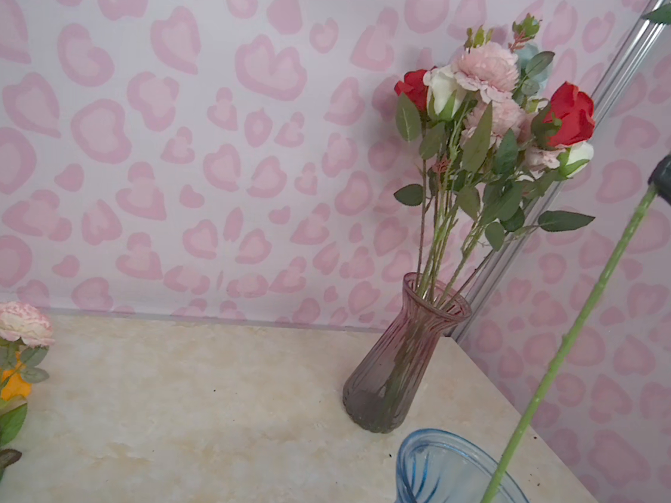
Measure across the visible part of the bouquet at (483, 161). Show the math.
Physical size ≈ 23.2 cm
Edges: (429, 70), (526, 234)
Size in the image = sqrt((526 - 429)^2 + (234 - 70)^2) = 191 px
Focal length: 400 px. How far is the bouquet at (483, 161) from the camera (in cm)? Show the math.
Depth = focal length * physical size / size in the image = 400 * 23.2 / 191 = 48.6 cm
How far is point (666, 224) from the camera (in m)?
0.650
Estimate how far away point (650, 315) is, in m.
0.664
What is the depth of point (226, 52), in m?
0.504
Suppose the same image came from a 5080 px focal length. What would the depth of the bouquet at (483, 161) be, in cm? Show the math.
Depth = focal length * physical size / size in the image = 5080 * 23.2 / 191 = 617.0 cm
